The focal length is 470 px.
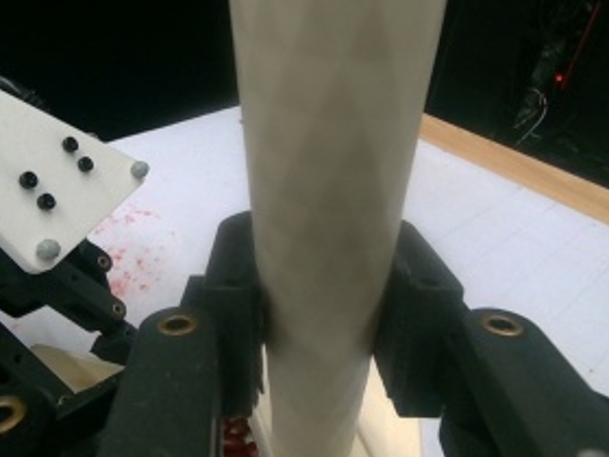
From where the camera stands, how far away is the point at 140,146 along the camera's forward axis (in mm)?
428

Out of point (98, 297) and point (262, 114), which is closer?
point (262, 114)

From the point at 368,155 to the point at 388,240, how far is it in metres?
0.02

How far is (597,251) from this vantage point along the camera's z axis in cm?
34.9

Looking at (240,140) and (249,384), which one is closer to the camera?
(249,384)

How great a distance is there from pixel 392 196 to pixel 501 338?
2.6 cm

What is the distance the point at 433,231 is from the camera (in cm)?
35.4

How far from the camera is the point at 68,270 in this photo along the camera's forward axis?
18.5 cm

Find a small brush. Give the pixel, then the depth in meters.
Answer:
(325, 194), 0.067 meters

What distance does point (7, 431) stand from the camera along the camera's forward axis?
5.3cm

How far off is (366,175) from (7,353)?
0.15 metres

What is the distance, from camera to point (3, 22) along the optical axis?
0.74 m

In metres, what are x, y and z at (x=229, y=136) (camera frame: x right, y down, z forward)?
(-0.073, -0.090, 0.456)

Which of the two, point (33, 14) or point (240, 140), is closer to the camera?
point (240, 140)

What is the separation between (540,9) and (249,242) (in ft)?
6.08

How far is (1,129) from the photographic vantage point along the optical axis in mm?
115

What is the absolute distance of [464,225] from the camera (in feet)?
1.19

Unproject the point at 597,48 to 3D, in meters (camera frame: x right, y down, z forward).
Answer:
(0.978, -0.602, 1.657)
